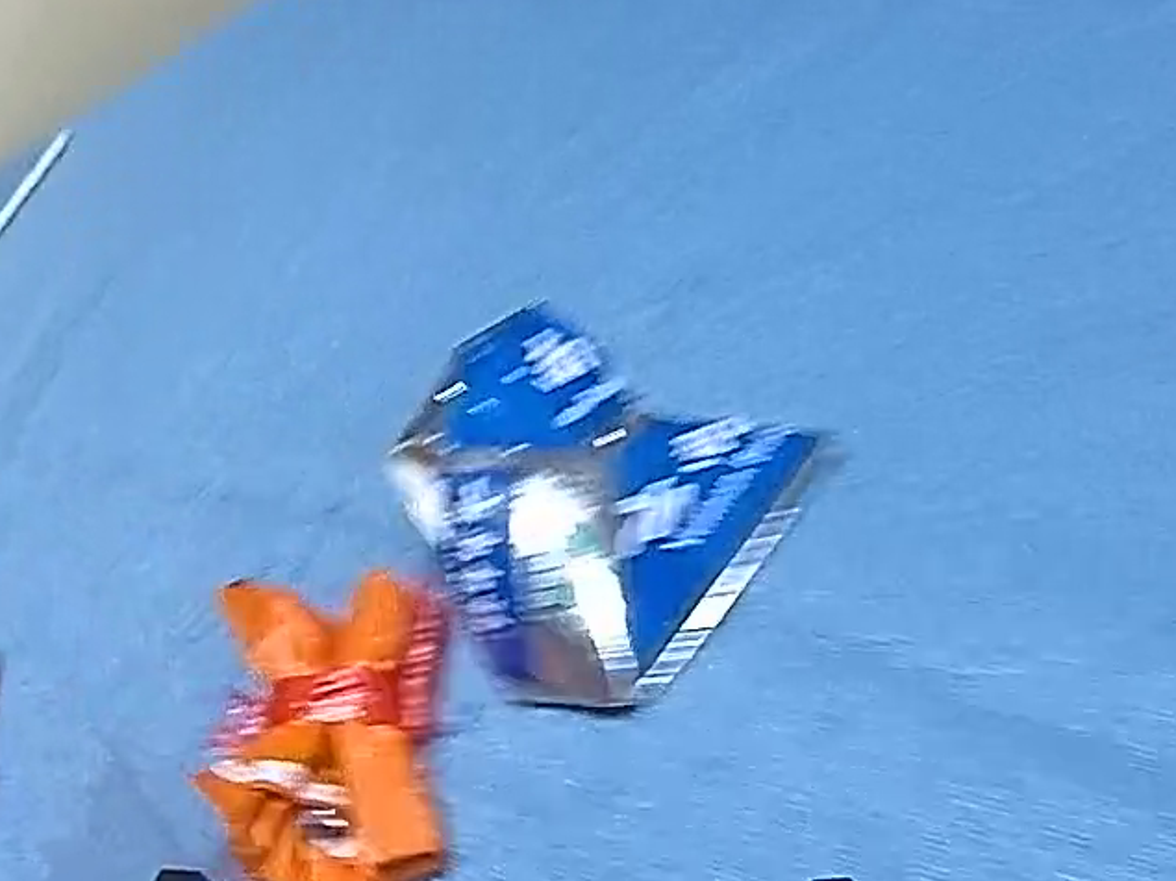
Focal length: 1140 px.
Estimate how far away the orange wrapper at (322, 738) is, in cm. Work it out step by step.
Physical size ~ 4.6 cm
Edge pixels: (213, 740), (428, 738)
Apparent size = sqrt((428 - 213)**2 + (740 - 738)**2) = 215 px
Depth = focal length * physical size / apparent size = 1140 * 4.6 / 215 = 24.4 cm
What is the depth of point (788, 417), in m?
0.25
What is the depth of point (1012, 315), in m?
0.23
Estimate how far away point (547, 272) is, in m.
0.33
